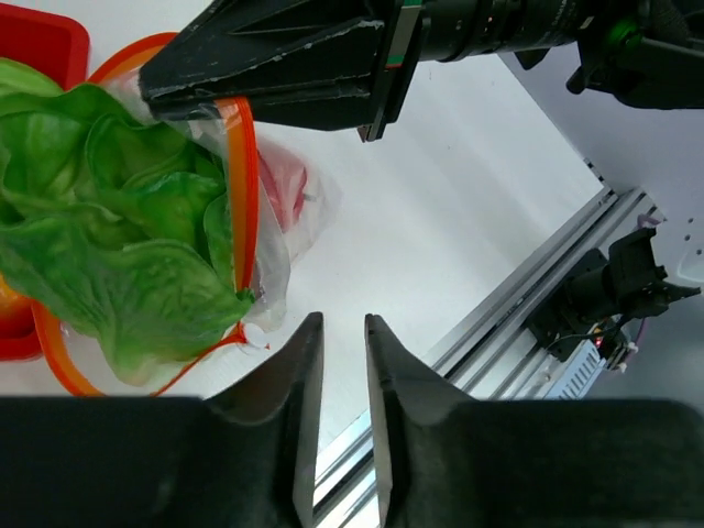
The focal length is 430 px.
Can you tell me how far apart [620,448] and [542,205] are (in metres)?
0.67

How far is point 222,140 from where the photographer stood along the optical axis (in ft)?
0.49

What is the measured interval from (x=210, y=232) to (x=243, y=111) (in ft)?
0.16

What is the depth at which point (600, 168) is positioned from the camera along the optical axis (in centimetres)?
78.2

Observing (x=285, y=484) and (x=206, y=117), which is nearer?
(x=285, y=484)

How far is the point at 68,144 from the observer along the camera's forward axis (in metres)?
0.16

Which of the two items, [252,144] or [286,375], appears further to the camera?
[252,144]

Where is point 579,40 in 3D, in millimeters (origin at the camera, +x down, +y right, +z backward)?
(-113, 112, -210)

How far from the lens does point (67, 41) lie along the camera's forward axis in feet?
1.21

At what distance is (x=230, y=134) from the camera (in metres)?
0.15

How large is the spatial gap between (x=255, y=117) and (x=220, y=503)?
0.462ft

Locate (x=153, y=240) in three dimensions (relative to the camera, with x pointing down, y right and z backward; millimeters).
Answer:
(-10, -74, -159)

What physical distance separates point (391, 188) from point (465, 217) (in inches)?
4.35

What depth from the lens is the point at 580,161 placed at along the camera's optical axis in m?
0.71

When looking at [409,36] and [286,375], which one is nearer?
[286,375]

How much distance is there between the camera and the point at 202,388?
37.0 centimetres

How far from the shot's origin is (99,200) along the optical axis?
16.1 centimetres
